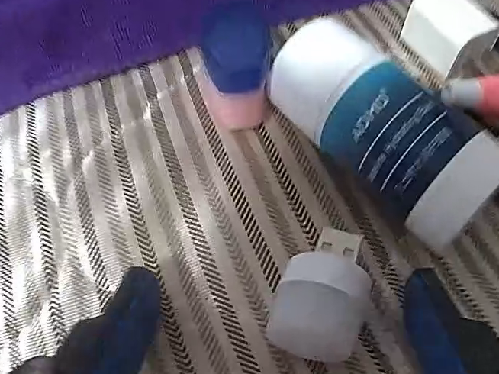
Pushing the white USB night light to the white charger moves it, in depth from the camera, farther
Carrying the blue-capped pink bottle to the white charger means a horizontal move to the right in the frame.
If the robot picked up the white charger, it would carry it to the white USB night light by moving it to the left in the frame.
